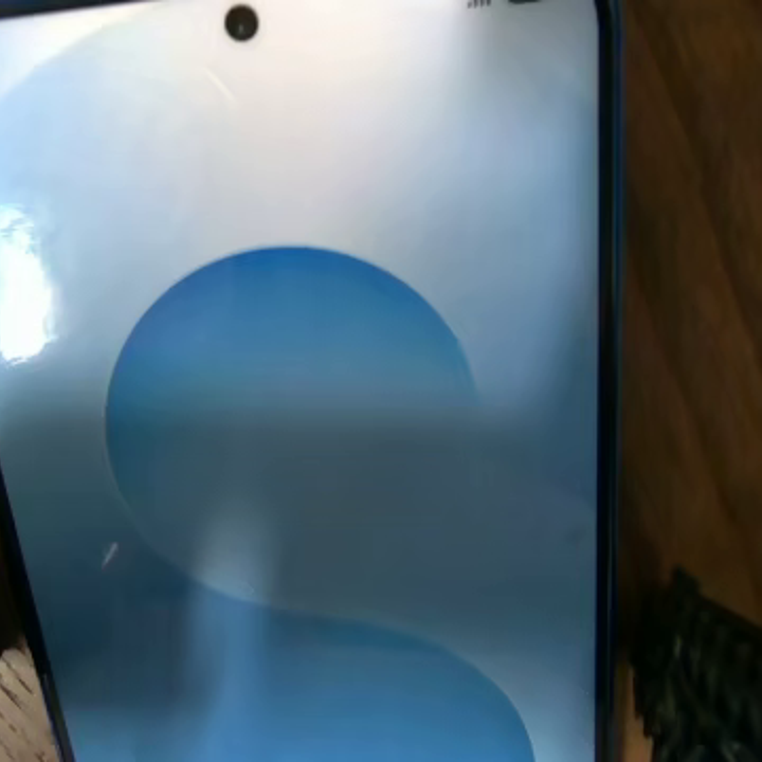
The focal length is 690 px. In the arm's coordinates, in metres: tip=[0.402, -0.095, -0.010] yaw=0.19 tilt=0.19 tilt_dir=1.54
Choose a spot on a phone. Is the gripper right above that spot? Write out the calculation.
Phone: at (269, 197)
Spot straight below the gripper: (303, 625)
Gap right in the picture ≈ -0.004 m
Gap up in the picture ≈ 0.058 m
Picture right, in the arm's axes = (cos(yaw), sin(yaw)) = (cos(0.19), sin(0.19)) = (0.982, 0.189)
Picture up, in the arm's axes = (-sin(yaw), cos(yaw)) = (-0.189, 0.982)
Move = gap right × picture right + gap up × picture up = -0.004 × (0.982, 0.189) + 0.058 × (-0.189, 0.982) = (-0.015, 0.056) m
New position = tip + move = (0.402, -0.095) + (-0.015, 0.056) = (0.387, -0.039) m
Distance to move = √((-0.015)² + 0.056²) = 0.058 m
Lined up (within 0.02 m)? 0.058 ≥ 0.02, so no
